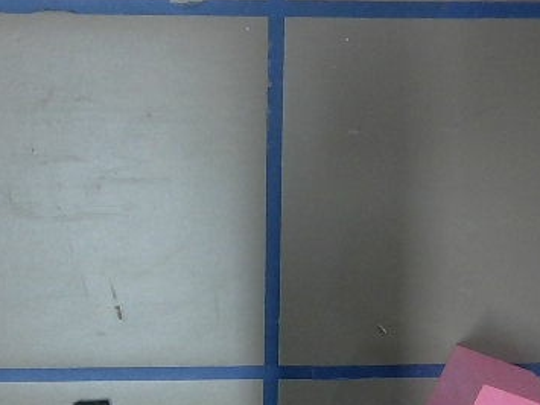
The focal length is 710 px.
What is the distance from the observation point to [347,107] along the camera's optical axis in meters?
0.44

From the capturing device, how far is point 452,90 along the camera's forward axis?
0.44m

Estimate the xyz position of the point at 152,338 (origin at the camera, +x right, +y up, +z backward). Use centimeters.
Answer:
(-7.8, -9.1, -47.0)

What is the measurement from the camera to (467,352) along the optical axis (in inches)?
18.49

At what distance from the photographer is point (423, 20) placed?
434 mm

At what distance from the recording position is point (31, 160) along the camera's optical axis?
1.456 feet

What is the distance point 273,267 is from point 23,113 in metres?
0.18

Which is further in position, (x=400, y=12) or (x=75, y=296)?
(x=75, y=296)

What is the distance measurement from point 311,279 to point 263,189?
0.07 meters

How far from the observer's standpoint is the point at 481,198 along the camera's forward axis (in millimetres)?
457

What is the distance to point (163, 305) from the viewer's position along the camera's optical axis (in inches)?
18.31

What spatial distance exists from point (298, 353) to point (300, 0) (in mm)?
226

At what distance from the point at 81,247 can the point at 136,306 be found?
0.172ft

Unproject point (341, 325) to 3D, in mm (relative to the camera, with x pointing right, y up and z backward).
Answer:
(48, -82, -472)

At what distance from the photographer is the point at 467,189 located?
1.495ft

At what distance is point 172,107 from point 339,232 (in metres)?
0.13

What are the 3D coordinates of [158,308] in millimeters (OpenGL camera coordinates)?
(-73, -70, -465)

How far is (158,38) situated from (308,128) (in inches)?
4.13

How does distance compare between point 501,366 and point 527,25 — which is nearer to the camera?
point 527,25

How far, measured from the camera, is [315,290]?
0.47m
